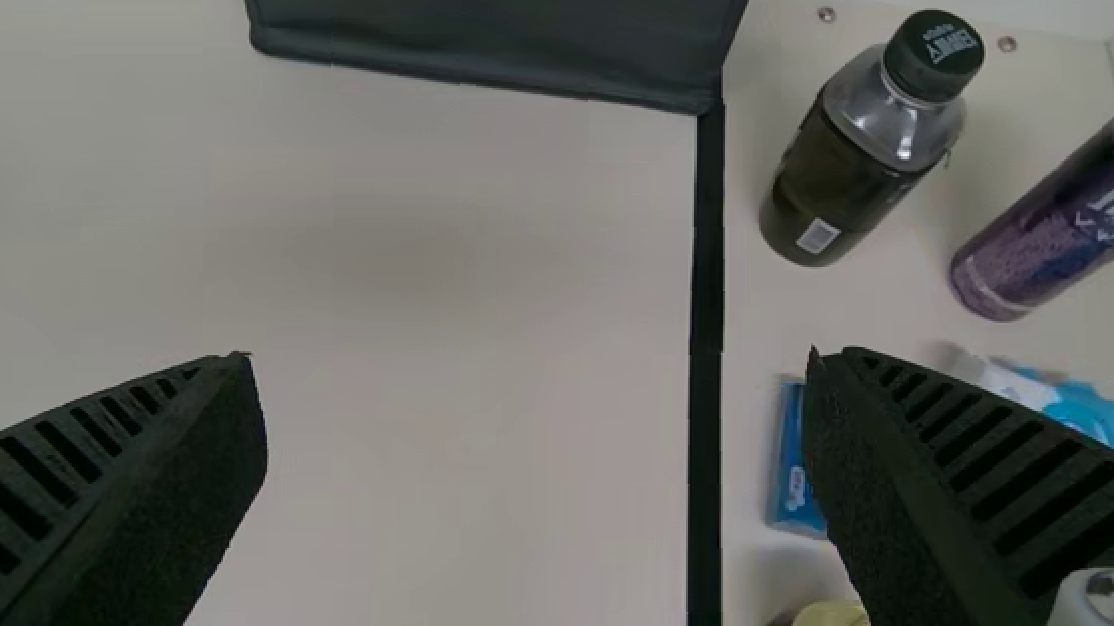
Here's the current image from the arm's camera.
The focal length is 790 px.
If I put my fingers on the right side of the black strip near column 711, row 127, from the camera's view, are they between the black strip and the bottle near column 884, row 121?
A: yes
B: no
A: yes
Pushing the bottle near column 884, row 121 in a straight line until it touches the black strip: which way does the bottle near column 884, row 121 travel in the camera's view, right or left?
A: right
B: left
B: left
